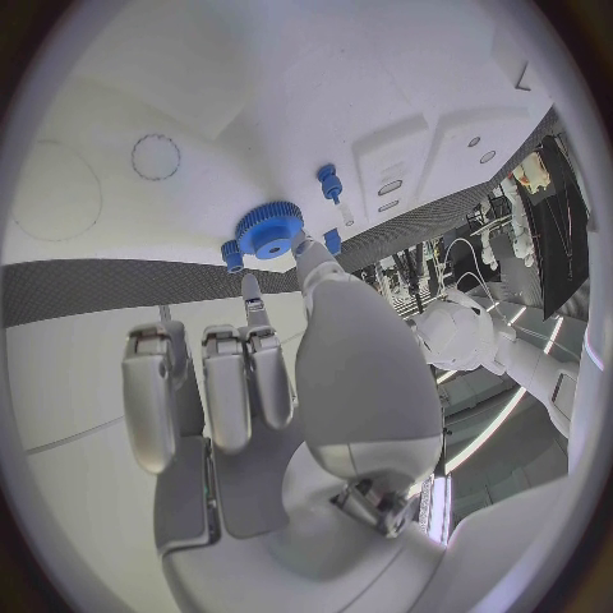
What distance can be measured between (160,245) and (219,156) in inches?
3.13

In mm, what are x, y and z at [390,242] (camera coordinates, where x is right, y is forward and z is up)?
(206, 358, 118)

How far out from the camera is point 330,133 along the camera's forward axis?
7.4cm

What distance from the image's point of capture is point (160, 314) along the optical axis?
1.985 ft

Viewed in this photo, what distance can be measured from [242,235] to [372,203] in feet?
0.426

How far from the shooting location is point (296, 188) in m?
0.111

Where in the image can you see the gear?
(270,230)

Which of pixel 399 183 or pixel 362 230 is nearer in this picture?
pixel 399 183

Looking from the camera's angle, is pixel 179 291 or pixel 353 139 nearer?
pixel 353 139

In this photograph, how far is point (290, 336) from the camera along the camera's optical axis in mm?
1240

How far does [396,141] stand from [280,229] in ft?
0.328

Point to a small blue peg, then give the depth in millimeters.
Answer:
(332, 183), 101 millimeters

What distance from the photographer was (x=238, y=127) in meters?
0.055

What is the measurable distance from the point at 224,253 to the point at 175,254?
0.044 m

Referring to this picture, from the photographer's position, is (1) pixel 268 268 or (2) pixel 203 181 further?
(1) pixel 268 268

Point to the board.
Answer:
[115,104]

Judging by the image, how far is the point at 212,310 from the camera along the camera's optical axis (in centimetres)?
82.7

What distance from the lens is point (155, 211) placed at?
0.238 ft

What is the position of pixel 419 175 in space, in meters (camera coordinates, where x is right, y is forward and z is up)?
(0.112, 0.122, 0.098)

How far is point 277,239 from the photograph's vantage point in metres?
0.131
